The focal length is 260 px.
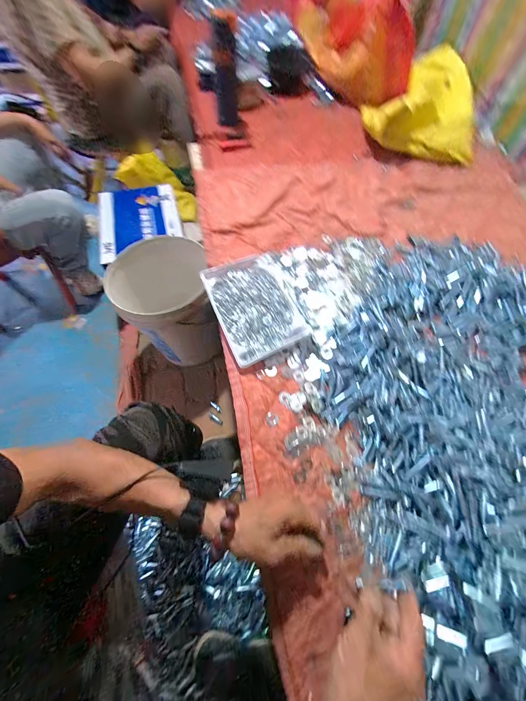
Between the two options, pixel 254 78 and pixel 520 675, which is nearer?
pixel 520 675

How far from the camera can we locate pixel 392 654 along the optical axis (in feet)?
0.827

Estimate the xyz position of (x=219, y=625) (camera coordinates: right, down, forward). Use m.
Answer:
(-0.106, 0.675, 0.627)

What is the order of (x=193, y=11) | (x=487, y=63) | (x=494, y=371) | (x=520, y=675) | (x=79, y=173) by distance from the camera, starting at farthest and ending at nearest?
(x=79, y=173) > (x=193, y=11) > (x=487, y=63) > (x=494, y=371) > (x=520, y=675)

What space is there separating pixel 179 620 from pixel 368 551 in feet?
1.896

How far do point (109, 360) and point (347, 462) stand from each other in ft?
3.140

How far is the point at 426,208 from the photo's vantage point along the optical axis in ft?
2.172

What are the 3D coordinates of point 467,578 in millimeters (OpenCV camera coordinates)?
(264, 295, 331)

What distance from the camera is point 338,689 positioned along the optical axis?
247 millimetres

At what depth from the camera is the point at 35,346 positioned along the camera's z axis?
992mm

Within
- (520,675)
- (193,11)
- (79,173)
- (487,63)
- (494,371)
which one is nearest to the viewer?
(520,675)

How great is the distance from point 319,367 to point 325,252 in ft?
0.972

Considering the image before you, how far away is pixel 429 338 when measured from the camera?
1.649 ft

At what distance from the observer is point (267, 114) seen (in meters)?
0.837

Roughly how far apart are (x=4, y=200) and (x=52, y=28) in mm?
416

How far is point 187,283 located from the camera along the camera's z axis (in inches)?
37.86

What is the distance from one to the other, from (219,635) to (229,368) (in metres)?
0.673

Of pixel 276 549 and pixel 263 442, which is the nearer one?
pixel 276 549

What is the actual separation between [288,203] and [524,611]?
2.636 ft

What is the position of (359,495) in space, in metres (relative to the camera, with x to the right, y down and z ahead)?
(0.152, 0.228, 0.401)

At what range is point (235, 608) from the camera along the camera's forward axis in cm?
63.9

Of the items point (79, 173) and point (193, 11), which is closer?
point (193, 11)

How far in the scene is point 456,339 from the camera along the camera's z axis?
507 millimetres
